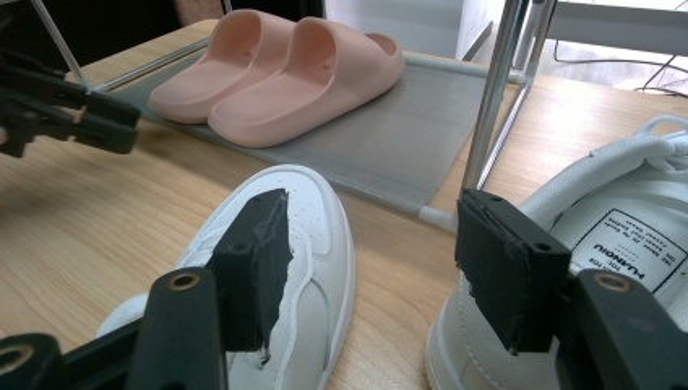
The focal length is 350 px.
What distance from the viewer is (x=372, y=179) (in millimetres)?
299

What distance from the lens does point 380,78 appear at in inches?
15.28

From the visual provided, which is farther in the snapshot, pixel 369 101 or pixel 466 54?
pixel 466 54

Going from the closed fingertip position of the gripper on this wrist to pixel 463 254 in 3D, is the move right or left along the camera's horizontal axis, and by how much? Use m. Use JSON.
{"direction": "right", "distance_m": 0.024}

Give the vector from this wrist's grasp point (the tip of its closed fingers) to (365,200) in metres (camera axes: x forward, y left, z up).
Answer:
(0.173, -0.010, 0.001)

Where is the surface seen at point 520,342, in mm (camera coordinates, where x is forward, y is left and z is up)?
(75, -38, -31)

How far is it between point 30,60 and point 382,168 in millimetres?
297

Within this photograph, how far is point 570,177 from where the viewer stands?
157mm

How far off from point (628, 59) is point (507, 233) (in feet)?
7.73

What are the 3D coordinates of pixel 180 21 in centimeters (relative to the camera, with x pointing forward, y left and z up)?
(141.4, 65.3, 69.4)

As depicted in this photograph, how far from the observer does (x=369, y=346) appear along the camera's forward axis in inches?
7.86

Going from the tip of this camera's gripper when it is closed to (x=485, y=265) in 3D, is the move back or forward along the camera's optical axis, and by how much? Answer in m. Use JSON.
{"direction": "back", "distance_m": 0.028}

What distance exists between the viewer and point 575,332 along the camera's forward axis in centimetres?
6.6

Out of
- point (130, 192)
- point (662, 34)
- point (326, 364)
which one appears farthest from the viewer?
point (662, 34)

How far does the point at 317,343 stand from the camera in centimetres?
14.8

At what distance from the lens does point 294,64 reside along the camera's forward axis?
1.284 ft

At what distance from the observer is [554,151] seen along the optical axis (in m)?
0.32

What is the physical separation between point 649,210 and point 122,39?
1.53 m

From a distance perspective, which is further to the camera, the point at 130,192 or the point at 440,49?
the point at 440,49

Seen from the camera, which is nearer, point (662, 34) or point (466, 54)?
point (662, 34)

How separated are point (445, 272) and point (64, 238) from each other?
289mm

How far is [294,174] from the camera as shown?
226mm

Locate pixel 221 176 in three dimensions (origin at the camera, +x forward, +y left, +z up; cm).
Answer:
(31.9, 11.0, 1.6)

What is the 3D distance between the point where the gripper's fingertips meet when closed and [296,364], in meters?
0.06

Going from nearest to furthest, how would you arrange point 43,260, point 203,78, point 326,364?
point 326,364 < point 43,260 < point 203,78

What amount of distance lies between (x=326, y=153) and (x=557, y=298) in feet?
0.89

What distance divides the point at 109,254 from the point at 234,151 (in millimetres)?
138
